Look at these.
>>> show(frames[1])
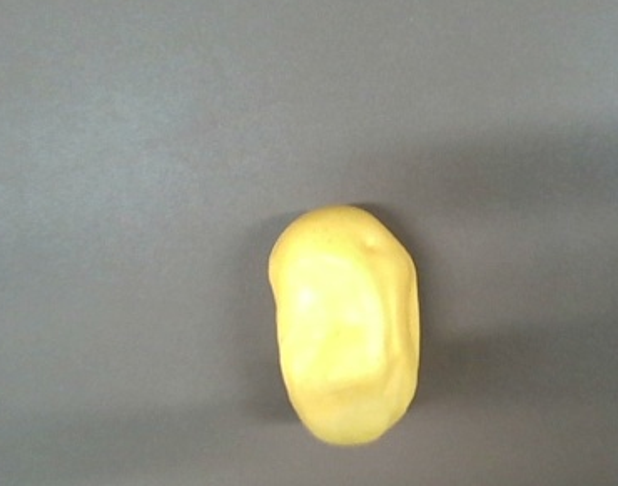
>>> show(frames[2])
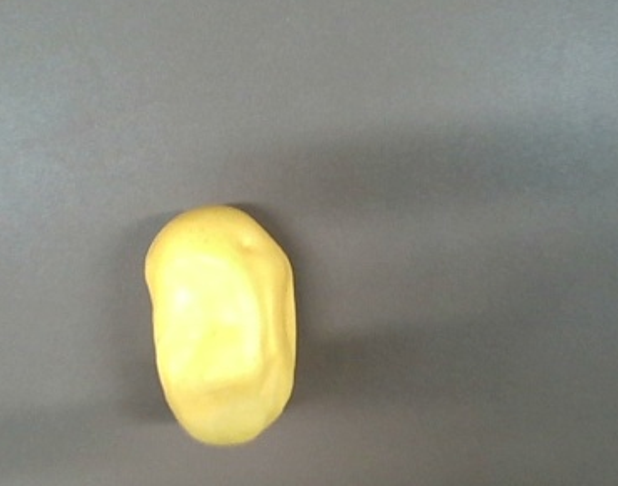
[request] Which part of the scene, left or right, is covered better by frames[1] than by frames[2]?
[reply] left
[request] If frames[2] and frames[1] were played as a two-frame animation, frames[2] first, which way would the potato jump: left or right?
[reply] right
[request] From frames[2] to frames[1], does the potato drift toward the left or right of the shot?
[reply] right
